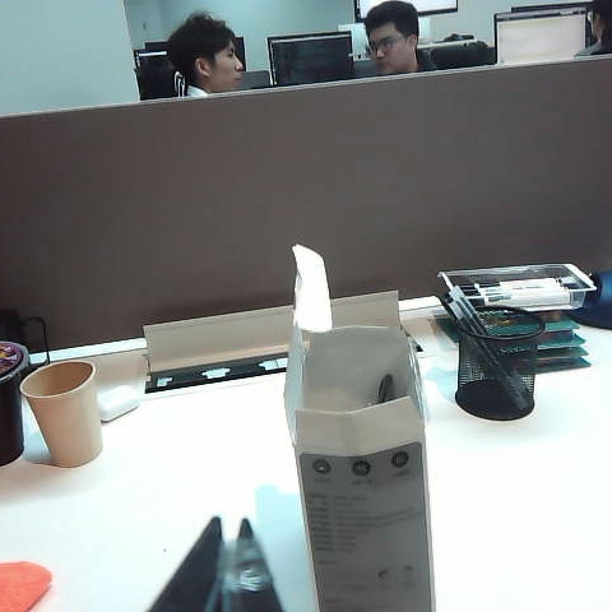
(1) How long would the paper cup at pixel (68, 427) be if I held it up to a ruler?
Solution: In real life, the paper cup at pixel (68, 427) is about 0.109 meters long.
